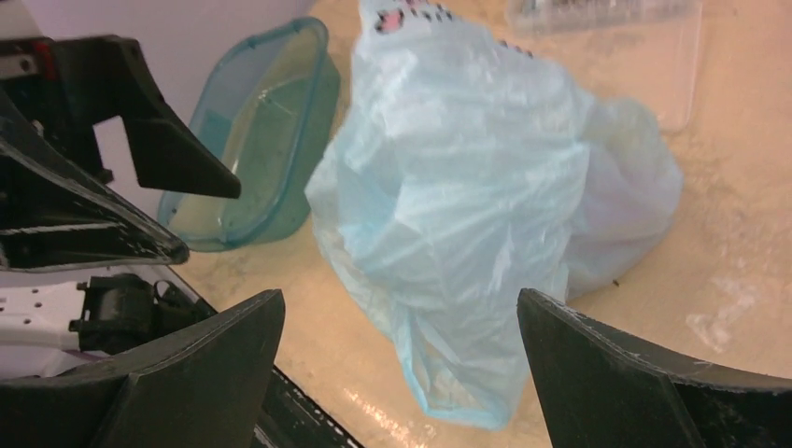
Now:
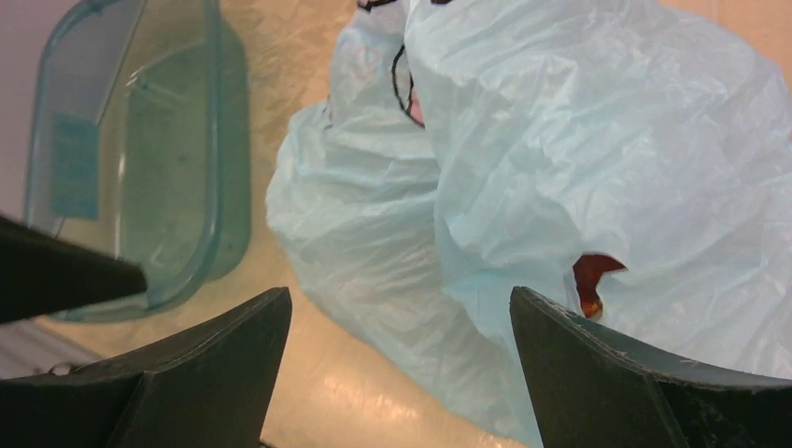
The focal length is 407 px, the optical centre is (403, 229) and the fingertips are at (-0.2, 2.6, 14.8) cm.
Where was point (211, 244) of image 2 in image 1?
[273, 210]
